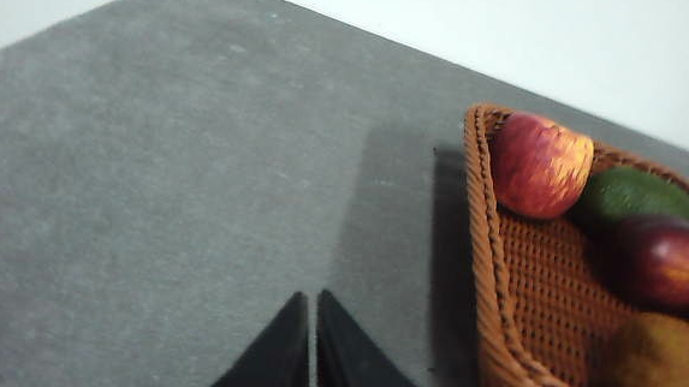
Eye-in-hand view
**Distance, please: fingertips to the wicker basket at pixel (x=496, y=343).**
Around 12.2 cm

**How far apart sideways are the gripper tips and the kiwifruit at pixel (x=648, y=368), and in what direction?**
Right: 15.3 cm

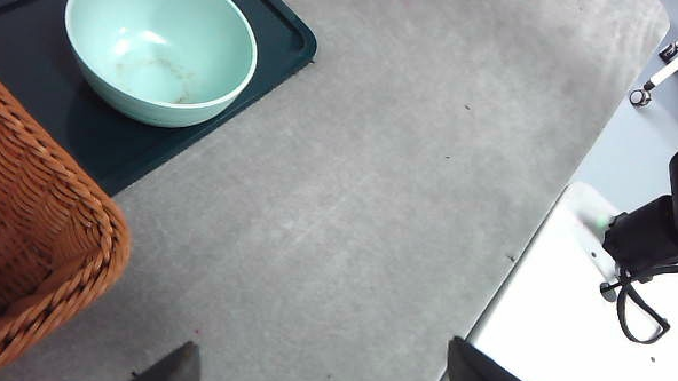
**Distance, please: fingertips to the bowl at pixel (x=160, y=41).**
Around 34.8 cm

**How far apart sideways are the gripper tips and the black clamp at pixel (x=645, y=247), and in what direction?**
Right: 28.5 cm

